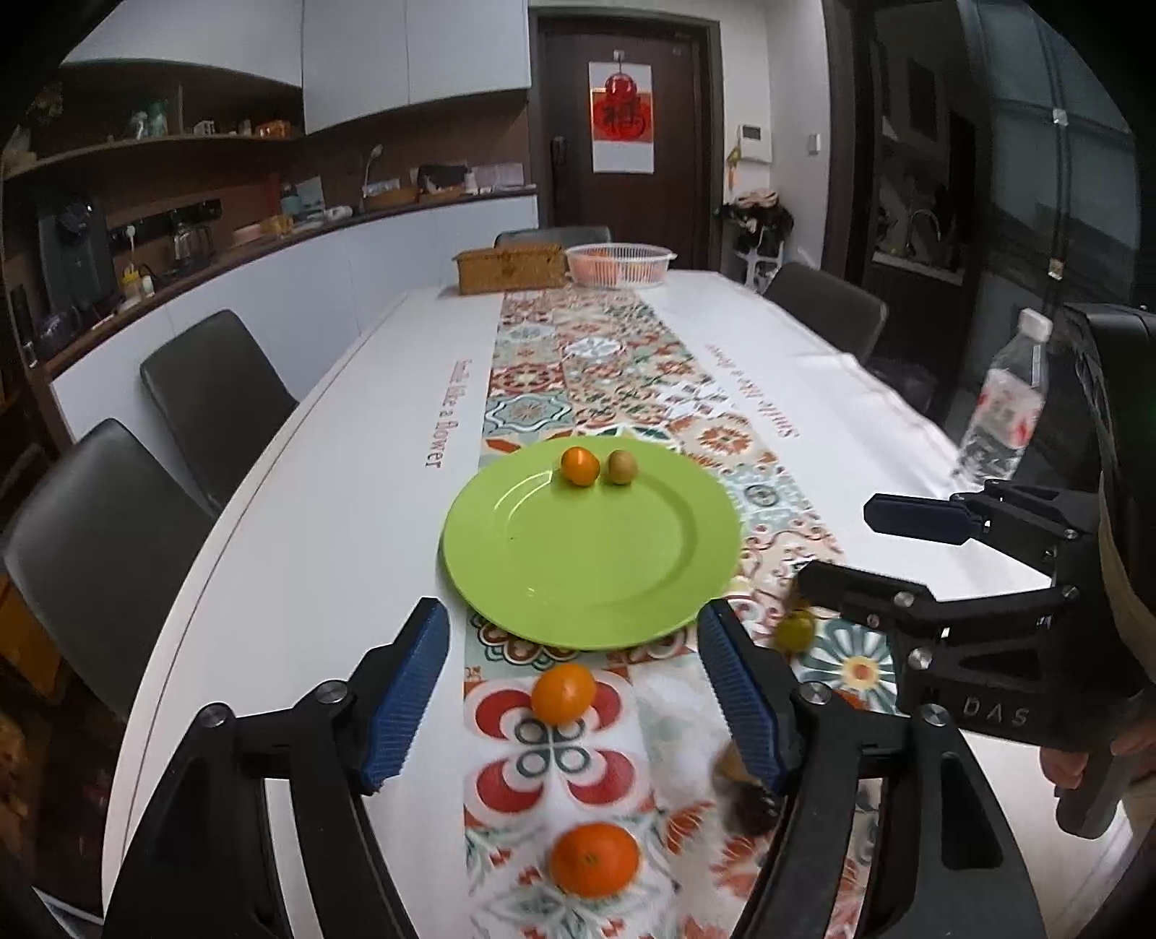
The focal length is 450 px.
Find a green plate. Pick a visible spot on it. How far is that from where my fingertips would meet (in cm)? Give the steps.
Where the fingertips would meet: pixel (572, 606), depth ≈ 13.1 cm
Green plate: pixel (548, 564), depth ≈ 31.4 cm
Ahead = object depth - fingertip depth = 31.4 - 13.1 = 18.3 cm
Right of the fingertips ≈ -1.7 cm
Down from the fingertips ≈ 1.8 cm
Total distance = √(ahead² + right² + down²) = √(18.3² + (-1.7)² + 1.8²) = 18.5 cm
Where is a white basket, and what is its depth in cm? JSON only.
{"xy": [618, 263], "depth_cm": 92.8}
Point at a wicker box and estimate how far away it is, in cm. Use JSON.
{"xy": [509, 266], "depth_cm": 93.9}
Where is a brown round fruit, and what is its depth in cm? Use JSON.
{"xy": [620, 466], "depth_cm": 36.8}
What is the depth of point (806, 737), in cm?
6.7
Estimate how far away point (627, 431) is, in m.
0.46
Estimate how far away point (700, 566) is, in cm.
29.3
